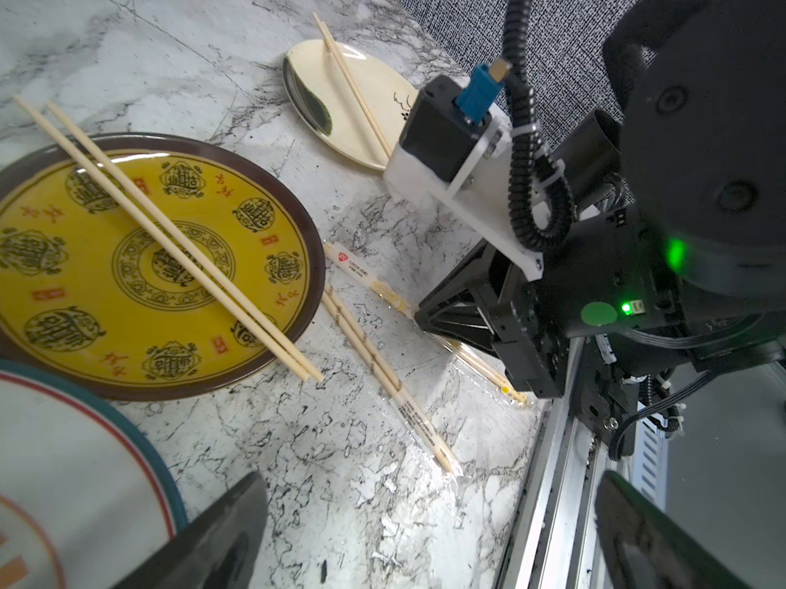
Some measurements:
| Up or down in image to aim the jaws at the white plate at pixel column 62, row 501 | Down |
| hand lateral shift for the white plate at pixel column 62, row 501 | Left: 5.1 inches |
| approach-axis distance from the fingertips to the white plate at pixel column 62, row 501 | 0.5 inches |
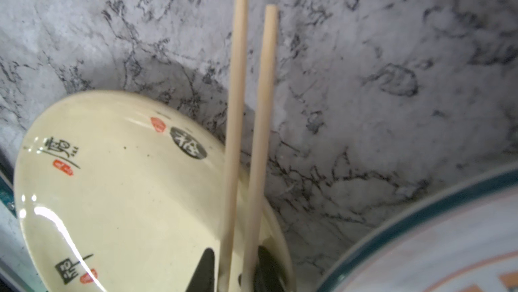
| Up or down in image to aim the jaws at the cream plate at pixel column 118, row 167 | Up |
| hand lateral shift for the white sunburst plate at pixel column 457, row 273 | Right: 2.9 inches |
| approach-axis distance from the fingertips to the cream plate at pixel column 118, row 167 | 1.1 inches |
